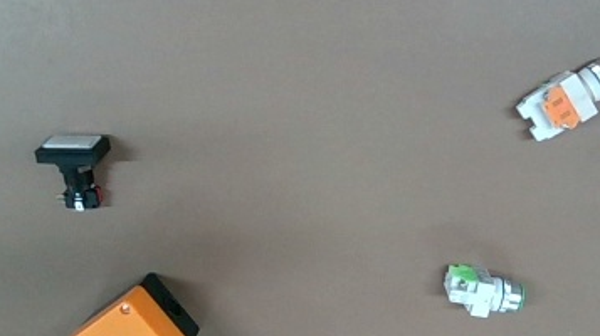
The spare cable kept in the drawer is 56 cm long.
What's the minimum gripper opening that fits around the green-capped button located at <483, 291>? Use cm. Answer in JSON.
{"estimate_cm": 3.9}
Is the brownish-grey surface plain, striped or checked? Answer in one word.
Plain
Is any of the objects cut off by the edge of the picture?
Yes, some of the objects run past the edge of the picture.
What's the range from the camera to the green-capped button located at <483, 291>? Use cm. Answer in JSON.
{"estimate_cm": 53.2}
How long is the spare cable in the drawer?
56 cm
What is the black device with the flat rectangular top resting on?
It is resting on a plain brownish-grey surface.
